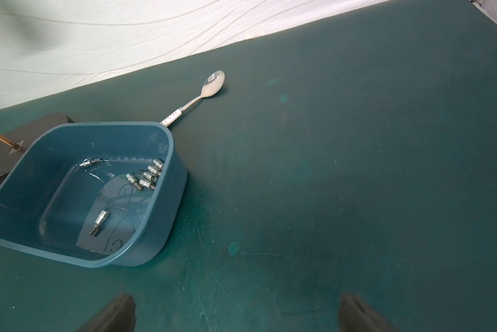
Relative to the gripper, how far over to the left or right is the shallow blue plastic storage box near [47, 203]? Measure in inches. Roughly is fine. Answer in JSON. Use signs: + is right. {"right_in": -11}
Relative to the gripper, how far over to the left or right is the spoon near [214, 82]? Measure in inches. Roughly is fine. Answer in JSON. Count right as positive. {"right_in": -1}
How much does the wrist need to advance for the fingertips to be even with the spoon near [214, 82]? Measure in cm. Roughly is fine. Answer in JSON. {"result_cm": 34}
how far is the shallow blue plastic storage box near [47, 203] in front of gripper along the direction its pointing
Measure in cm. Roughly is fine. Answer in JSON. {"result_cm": 22}
